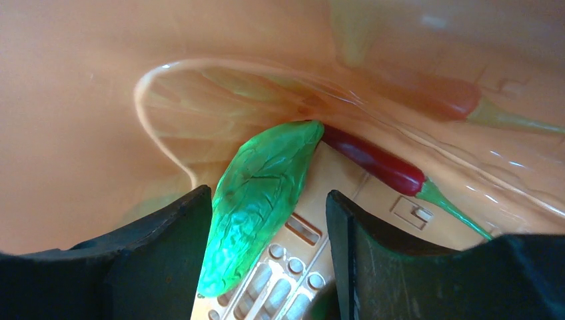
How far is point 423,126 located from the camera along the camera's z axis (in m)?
0.141

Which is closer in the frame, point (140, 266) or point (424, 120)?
point (140, 266)

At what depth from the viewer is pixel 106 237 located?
8.3 cm

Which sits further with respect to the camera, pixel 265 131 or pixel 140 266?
pixel 265 131

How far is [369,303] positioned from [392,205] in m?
0.090

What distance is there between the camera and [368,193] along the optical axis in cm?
16.1

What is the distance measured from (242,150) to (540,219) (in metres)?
0.141

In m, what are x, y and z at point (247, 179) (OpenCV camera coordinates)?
(-0.017, 0.011, 0.148)

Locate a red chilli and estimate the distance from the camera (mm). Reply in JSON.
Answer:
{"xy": [373, 161], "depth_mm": 147}

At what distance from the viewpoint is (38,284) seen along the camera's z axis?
0.048 meters

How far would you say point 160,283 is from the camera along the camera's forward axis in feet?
0.285

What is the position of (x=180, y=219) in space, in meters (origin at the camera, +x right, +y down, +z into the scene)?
(-0.036, 0.022, 0.103)

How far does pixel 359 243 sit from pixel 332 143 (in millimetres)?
80

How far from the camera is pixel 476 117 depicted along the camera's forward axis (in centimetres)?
13.2

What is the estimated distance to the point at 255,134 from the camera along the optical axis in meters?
0.155

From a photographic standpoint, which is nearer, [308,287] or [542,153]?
[542,153]

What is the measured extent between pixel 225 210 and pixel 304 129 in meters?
0.060

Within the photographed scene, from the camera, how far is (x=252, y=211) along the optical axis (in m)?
0.149
